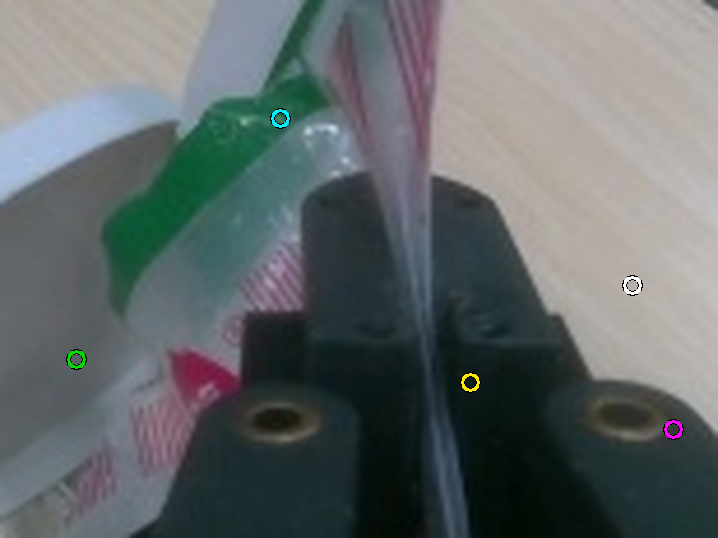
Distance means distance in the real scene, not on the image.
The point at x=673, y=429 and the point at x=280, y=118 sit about 0.07m from each other.
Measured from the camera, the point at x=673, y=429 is 0.07m away.
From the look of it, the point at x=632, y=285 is 0.37m from the camera.
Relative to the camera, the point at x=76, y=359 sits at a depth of 0.18m.
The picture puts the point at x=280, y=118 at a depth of 0.13m.
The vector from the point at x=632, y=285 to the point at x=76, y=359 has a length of 0.25m.
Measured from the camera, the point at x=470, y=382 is 0.08m away.
